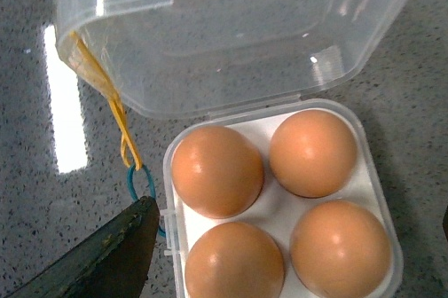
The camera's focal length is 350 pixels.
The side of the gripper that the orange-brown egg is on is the left.
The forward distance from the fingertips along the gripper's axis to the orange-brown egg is 4.2 centimeters.
